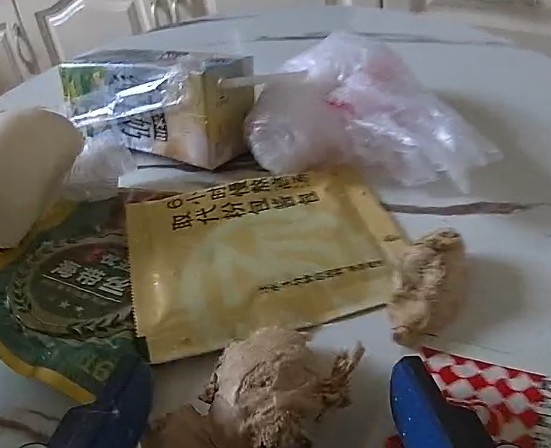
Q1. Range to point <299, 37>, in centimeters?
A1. I'd say 35.2 cm.

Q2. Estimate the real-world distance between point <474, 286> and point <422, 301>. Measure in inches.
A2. About 1.2 in.

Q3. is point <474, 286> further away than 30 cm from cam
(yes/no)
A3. No.

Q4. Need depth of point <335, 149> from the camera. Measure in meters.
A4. Looks like 0.196 m.

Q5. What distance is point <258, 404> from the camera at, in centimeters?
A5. About 11.3 cm.

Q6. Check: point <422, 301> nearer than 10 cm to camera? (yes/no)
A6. No.

